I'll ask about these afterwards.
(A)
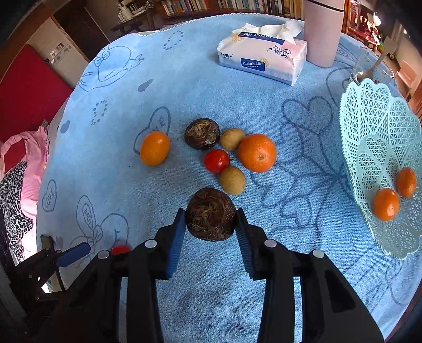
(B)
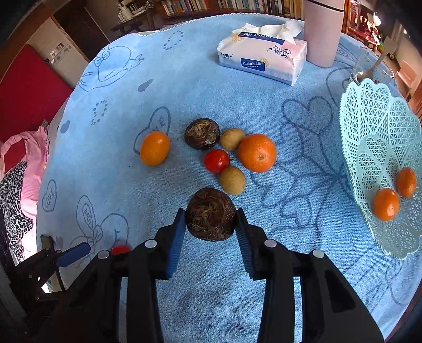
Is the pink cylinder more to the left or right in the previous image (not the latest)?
Right
